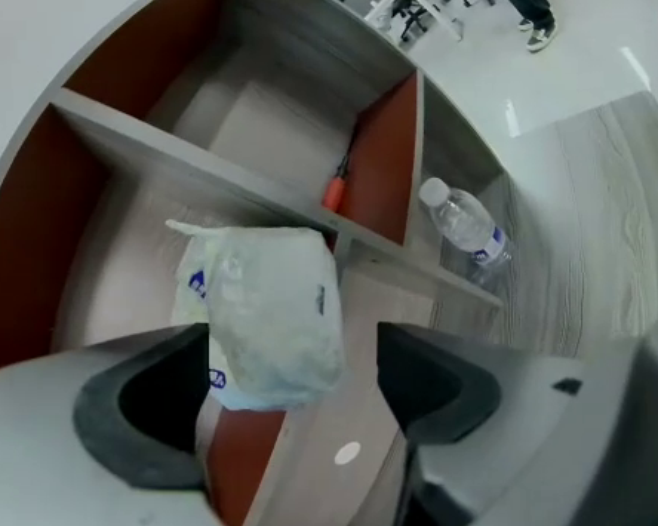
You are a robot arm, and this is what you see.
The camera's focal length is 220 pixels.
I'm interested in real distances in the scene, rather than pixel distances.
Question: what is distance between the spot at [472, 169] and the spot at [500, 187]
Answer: Close to 2.6 in.

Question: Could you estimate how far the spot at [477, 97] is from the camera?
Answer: Roughly 51.9 in.

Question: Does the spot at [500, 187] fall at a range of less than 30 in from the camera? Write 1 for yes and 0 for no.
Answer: 1

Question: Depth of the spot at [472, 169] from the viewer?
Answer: 14.9 in, roughly.

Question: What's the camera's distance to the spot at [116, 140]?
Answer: 3.2 in or so.

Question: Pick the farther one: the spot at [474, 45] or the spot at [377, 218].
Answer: That would be the spot at [474, 45].

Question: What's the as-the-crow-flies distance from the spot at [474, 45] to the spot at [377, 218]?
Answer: 101.9 in or so.

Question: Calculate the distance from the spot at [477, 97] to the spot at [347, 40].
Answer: Just about 74.7 in.

